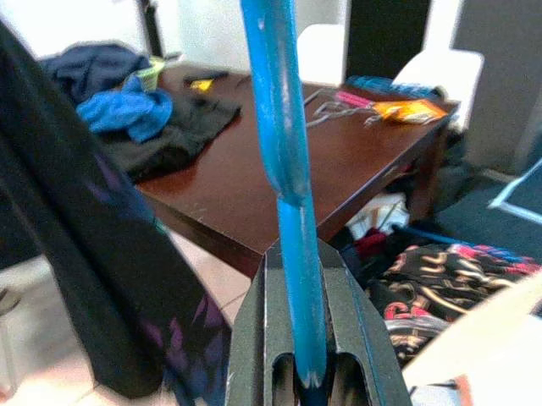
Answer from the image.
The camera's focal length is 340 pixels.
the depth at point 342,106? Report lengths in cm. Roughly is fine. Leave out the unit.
82
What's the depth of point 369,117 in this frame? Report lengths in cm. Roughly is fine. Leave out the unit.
76
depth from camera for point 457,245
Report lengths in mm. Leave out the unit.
555
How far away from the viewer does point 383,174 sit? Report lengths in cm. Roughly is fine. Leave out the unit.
55
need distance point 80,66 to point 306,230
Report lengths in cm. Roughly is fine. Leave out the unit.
87
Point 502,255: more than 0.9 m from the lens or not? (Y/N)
N
